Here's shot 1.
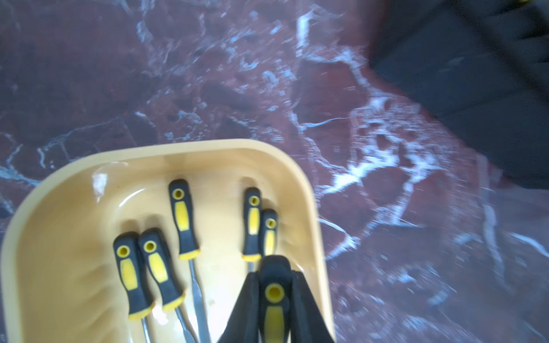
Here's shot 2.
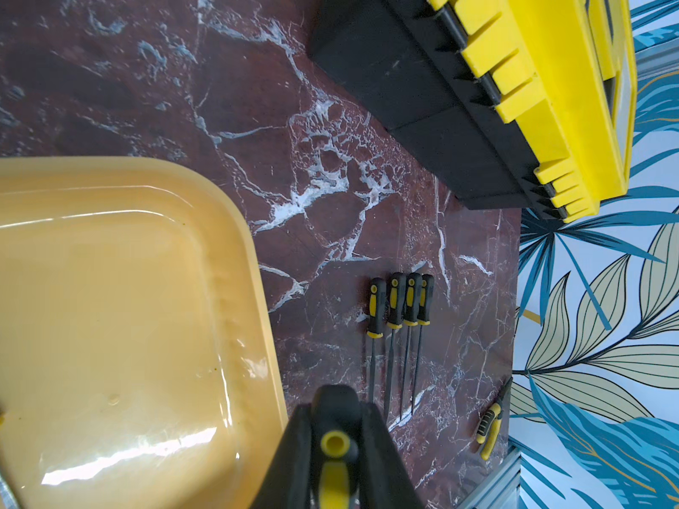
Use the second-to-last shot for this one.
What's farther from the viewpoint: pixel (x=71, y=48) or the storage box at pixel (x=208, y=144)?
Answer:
Pixel (x=71, y=48), by depth.
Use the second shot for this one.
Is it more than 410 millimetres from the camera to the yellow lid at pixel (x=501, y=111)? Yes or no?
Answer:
No
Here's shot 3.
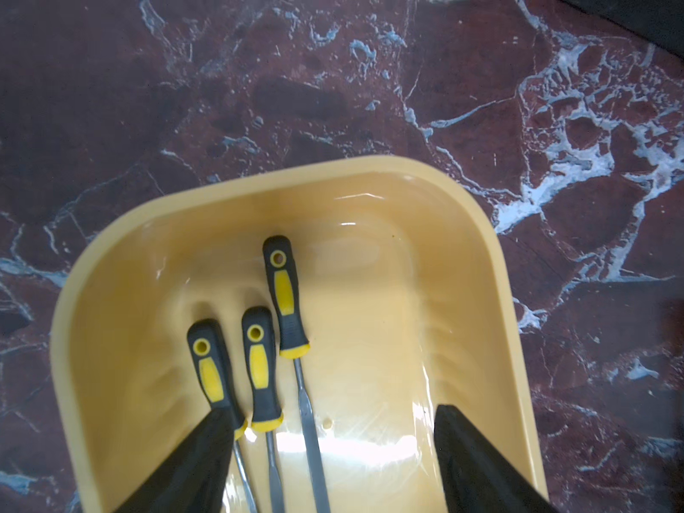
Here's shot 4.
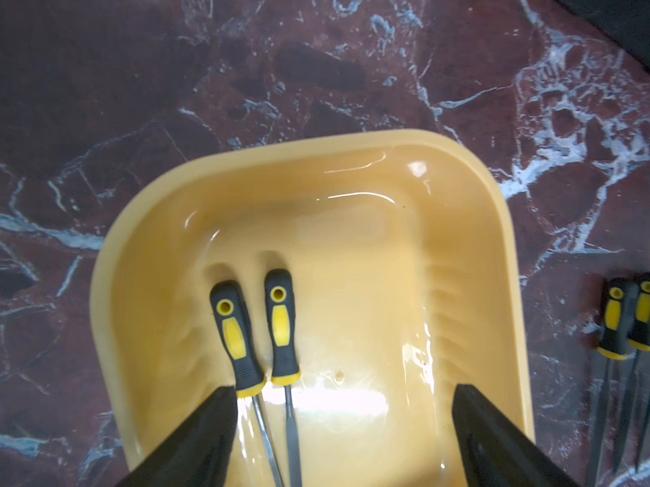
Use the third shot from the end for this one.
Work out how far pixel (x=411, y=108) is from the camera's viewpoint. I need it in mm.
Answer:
280 millimetres or so.
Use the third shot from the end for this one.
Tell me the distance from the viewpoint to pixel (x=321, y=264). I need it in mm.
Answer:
That's 278 millimetres.
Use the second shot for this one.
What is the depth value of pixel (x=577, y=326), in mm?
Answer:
Close to 581 millimetres.
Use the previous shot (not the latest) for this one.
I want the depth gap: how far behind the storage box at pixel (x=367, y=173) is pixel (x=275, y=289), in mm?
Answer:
About 42 millimetres.
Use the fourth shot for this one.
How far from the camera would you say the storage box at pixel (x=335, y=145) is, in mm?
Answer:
That's 101 millimetres.
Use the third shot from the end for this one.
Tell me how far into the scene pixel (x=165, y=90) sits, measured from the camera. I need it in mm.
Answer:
About 189 millimetres.
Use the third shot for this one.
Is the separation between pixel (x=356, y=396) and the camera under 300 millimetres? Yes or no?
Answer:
Yes
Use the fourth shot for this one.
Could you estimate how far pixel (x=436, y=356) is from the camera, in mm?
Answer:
Looks like 180 millimetres.
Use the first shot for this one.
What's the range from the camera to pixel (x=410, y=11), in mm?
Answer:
About 190 millimetres.
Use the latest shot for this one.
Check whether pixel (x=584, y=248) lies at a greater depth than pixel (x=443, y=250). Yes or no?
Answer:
Yes
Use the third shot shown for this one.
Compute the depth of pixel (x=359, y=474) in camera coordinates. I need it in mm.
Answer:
171 millimetres from the camera.
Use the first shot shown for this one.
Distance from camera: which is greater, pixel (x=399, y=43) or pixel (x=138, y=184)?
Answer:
I'd go with pixel (x=399, y=43).
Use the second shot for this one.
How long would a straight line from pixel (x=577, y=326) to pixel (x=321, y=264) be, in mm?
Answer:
approx 594 millimetres
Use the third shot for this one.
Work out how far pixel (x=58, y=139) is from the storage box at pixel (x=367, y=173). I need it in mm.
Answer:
That's roughly 167 millimetres.
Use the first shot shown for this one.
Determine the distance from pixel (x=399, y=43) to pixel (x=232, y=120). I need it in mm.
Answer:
Estimated: 184 millimetres.
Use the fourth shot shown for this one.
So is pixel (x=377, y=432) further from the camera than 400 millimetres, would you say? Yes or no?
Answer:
No
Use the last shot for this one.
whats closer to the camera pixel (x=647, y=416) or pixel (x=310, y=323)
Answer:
Pixel (x=310, y=323) is nearer the lens.
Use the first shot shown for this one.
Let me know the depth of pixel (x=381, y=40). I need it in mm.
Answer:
It's about 227 millimetres away.
